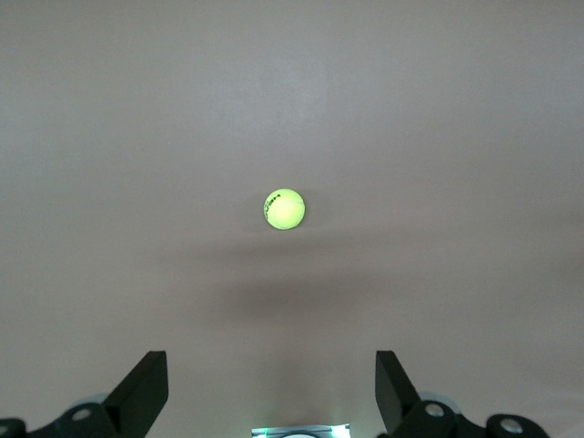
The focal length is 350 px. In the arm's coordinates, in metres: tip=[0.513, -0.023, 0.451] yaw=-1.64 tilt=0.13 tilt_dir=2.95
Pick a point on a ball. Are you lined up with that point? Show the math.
Ball: at (285, 204)
Going straight down, the gripper lands at: (292, 207)
Error right in the image: about -0.011 m
Error up in the image: about 0.003 m
Image right, in the arm's axes = (cos(yaw), sin(yaw)) = (cos(-1.64), sin(-1.64)) = (-0.069, -0.998)
Image up, in the arm's axes = (-sin(yaw), cos(yaw)) = (0.998, -0.069)
Move = error right * image right + error up * image up = -0.011 * (-0.069, -0.998) + 0.003 * (0.998, -0.069) = (0.004, 0.011) m
Goal = tip + move = (0.513, -0.023) + (0.004, 0.011) = (0.517, -0.012) m
Distance to move = sqrt(0.004^2 + 0.011^2) = 0.012 m
Lined up (within 0.02 m)? 0.012 < 0.02, so yes
